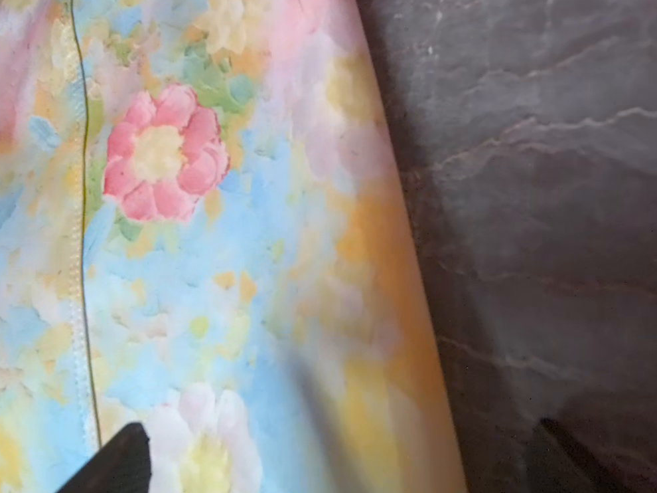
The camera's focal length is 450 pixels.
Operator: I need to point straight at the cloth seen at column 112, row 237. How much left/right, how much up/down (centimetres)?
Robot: Move 7.4 centimetres left and 1.1 centimetres up.
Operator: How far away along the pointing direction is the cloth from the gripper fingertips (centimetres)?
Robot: The cloth is 6.3 centimetres ahead.
